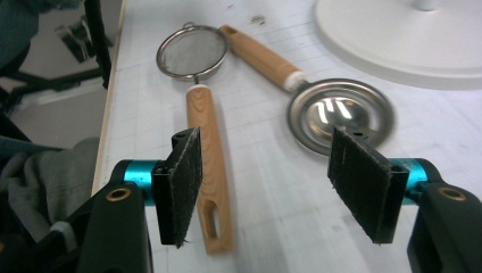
Q1. To reach the wooden handle near <213, 199> in this image, which way should the ladle handle near <276, 68> go vertically?
[a] down
[b] up
A1. a

Q2. Hey, quick question: would the ladle handle near <276, 68> be too wide for the gripper if the fingers open to 3 centimeters?
[a] Yes
[b] No
A2. b

